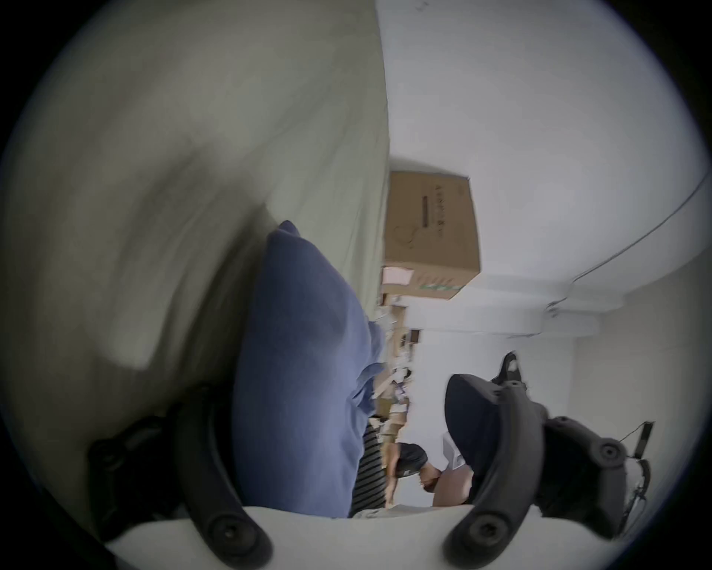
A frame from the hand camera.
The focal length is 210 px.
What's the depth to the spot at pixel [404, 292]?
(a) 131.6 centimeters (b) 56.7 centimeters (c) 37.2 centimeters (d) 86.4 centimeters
a
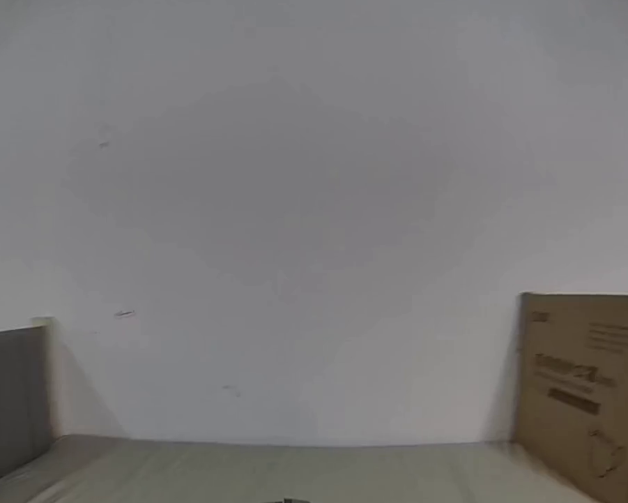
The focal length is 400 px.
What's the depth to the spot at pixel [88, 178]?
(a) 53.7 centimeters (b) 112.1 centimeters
b
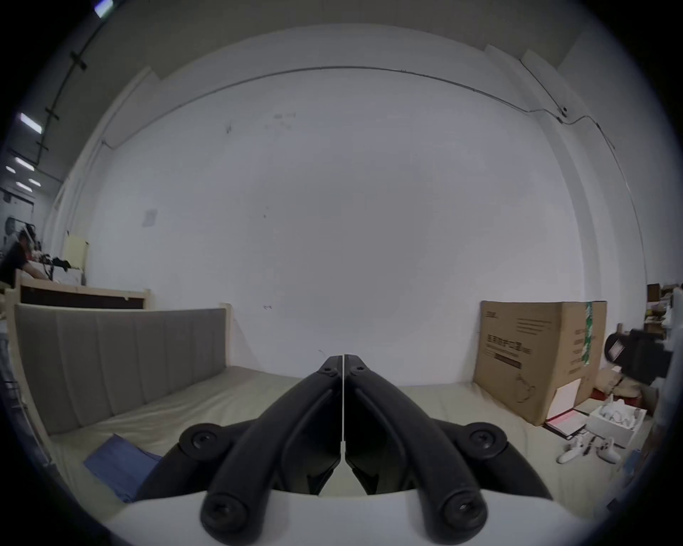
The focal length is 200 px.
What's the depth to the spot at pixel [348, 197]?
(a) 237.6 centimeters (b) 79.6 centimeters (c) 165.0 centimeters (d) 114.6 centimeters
d
